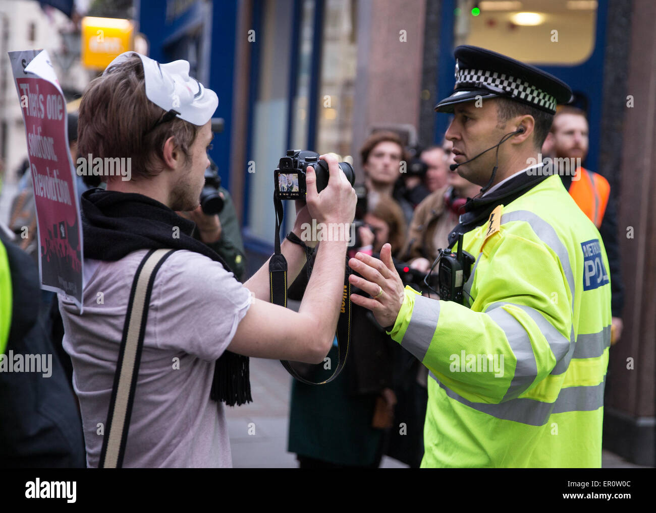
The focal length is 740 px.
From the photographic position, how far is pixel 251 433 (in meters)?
5.35

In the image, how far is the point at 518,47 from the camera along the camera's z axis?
6117mm

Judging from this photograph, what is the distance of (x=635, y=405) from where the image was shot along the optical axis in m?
5.21

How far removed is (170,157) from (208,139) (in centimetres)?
16

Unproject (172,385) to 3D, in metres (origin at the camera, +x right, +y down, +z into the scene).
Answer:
(-0.37, 0.30, 1.75)

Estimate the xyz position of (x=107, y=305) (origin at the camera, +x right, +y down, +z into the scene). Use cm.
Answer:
(-51, 11, 172)

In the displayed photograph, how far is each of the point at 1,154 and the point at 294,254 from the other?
6045 cm

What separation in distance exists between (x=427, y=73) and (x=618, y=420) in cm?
316

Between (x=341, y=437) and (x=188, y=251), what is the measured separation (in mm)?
2429

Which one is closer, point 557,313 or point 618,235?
point 557,313

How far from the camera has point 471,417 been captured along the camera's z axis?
2.19 m

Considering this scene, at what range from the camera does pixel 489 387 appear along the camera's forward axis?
199cm

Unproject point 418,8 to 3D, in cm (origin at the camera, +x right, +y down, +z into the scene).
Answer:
(76, -208, 622)

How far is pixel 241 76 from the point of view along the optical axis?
10461 millimetres

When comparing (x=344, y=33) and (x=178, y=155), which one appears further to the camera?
(x=344, y=33)

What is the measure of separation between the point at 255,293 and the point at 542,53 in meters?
4.77

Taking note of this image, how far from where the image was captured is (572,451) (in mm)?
2223

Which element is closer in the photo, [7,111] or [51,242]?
[51,242]

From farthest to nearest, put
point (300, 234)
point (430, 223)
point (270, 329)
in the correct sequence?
point (430, 223) → point (300, 234) → point (270, 329)

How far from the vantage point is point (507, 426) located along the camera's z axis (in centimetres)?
215

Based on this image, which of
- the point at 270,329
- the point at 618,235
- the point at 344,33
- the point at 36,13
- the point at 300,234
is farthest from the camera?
the point at 36,13

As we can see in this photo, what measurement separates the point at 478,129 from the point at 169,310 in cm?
124

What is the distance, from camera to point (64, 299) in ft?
6.09
